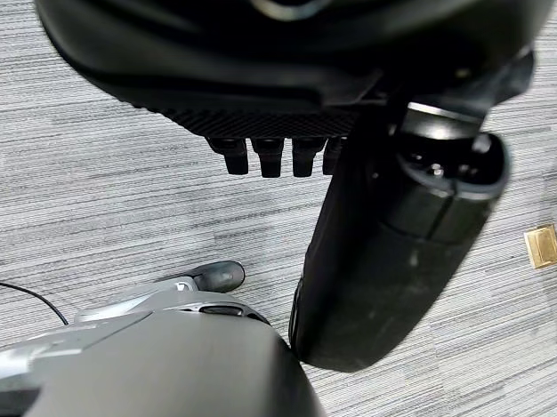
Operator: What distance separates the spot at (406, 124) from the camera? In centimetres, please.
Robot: It's 5.2 cm away.
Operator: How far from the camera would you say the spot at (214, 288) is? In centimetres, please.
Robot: Around 58.1 cm.
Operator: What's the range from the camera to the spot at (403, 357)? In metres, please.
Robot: Depth: 0.650 m.
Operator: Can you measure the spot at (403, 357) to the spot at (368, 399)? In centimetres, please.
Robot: Roughly 13.1 cm in a straight line.
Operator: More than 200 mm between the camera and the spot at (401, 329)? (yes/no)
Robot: no
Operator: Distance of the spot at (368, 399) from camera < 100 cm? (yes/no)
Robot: yes
